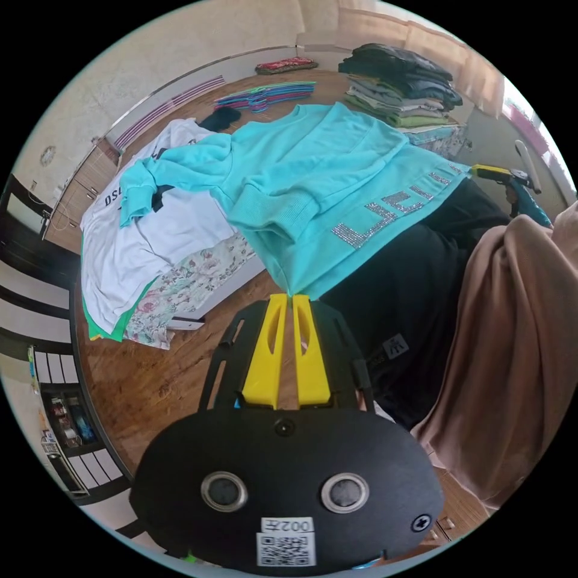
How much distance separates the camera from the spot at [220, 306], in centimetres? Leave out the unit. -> 105.5
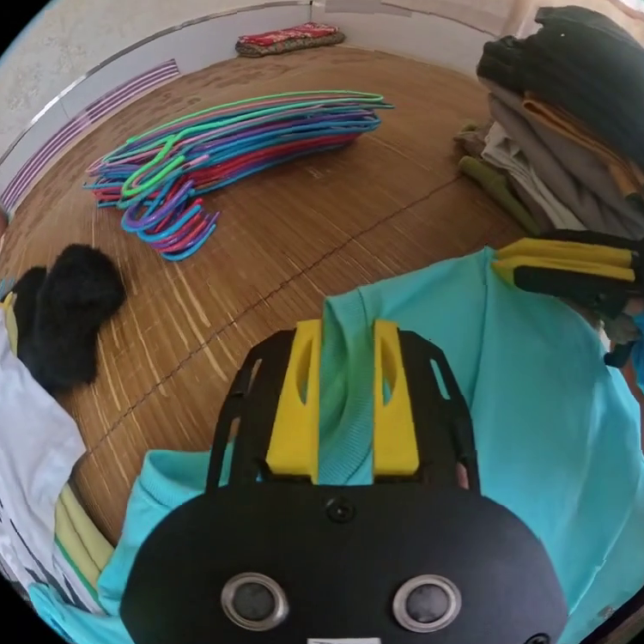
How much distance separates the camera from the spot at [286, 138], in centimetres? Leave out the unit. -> 28.9
